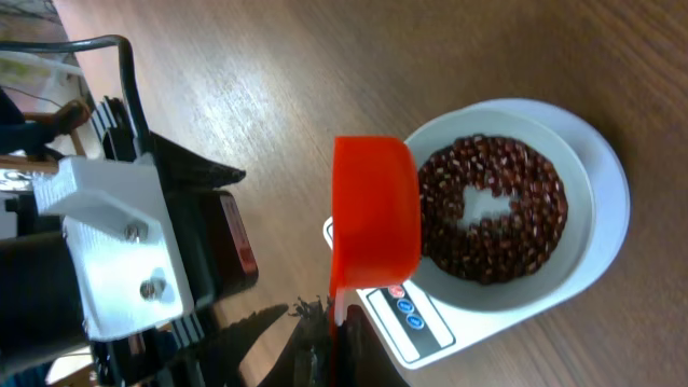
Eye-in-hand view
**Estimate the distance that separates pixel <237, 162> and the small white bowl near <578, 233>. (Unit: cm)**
35.3 cm

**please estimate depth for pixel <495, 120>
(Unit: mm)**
212 mm

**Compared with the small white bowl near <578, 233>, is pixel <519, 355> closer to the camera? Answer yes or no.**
No

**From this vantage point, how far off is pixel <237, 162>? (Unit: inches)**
16.8 in

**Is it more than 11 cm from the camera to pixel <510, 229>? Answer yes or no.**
Yes

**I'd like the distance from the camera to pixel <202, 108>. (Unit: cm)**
45.8 cm

